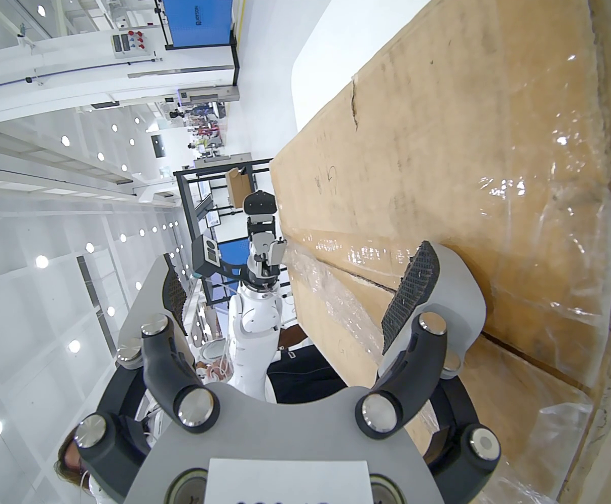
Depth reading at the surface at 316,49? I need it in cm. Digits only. 43.4
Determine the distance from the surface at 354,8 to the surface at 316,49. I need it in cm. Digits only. 14.4
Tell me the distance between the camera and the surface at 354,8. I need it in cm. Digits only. 30.8
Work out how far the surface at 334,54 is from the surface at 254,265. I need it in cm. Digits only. 38.9
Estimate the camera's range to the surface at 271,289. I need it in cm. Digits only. 45.2
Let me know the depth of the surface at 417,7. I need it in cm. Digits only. 22.5
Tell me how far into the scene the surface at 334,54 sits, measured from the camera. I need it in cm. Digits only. 38.7
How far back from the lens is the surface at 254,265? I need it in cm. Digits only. 41.5
